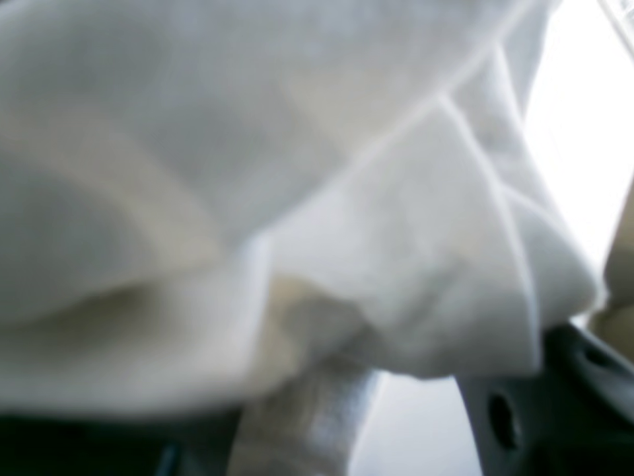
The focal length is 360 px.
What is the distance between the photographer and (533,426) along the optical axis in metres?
0.059

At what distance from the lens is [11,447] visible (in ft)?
0.152

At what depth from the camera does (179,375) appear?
68mm

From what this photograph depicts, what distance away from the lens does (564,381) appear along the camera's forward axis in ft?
0.171

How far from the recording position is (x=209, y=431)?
0.071m
